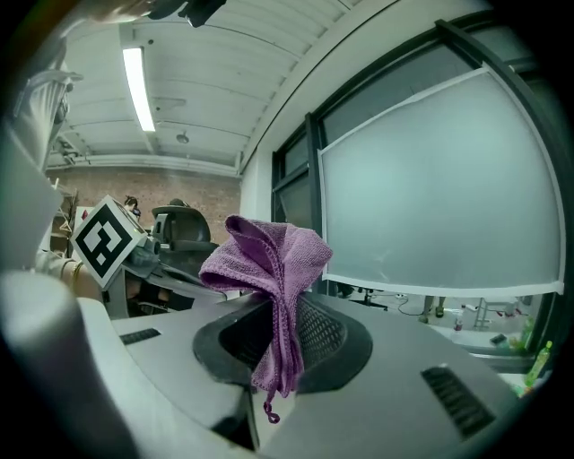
**Find which of the surface at (337, 215) and the purple cloth at (268, 269) lies farther from the camera.**
the surface at (337, 215)

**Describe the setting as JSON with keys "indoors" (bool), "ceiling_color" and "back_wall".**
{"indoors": true, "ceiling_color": "white", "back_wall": "brick"}

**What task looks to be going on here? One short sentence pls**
A piece of fabric seems to be getting handled over a dark mesh-like holder, maybe being picked up or put down.

**Guess how far the surface at (290, 258) is from the lens. I need it in m.**
0.10 meters

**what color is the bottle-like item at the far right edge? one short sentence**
It's bright green.

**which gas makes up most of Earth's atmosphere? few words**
Nitrogen, about 78%

**Camera distance of the surface at (336, 264)? I need it in m.**
1.09 meters

